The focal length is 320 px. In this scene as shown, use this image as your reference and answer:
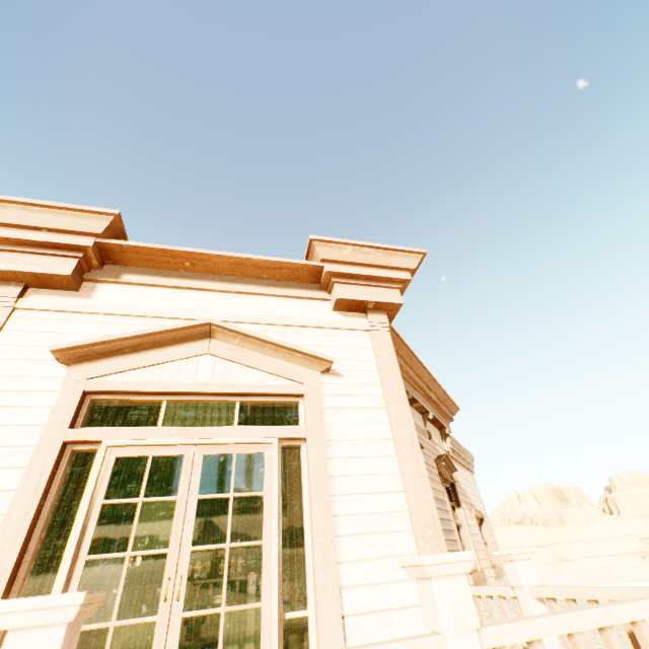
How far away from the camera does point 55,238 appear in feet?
11.5

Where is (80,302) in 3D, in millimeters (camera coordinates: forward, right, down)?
(3506, -2635, -236)

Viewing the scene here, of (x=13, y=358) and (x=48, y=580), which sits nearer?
(x=13, y=358)

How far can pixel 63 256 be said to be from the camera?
11.6 ft

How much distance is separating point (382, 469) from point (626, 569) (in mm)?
89128

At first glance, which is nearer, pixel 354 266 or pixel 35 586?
pixel 354 266

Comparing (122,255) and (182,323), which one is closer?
(182,323)

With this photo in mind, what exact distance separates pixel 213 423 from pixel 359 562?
134 inches

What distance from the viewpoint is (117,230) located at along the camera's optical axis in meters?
3.77

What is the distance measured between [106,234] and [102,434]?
2.23 metres

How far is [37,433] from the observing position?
8.86ft

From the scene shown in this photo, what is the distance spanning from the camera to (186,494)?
8.78 ft

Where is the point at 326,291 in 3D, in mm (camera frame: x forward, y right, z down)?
(4410, 21, -448)

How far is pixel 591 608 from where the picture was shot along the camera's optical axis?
100 cm

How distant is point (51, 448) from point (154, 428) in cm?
75

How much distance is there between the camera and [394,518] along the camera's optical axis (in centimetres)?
290

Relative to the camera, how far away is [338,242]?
166 inches

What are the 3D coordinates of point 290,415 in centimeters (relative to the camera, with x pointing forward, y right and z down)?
(531, -56, 149)

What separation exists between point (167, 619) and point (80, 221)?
378 centimetres

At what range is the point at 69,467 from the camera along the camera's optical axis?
272 centimetres

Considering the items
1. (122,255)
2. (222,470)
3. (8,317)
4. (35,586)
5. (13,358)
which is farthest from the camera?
(35,586)

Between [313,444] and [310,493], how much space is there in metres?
0.42

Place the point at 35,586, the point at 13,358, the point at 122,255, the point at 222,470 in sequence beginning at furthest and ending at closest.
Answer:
the point at 35,586
the point at 222,470
the point at 122,255
the point at 13,358
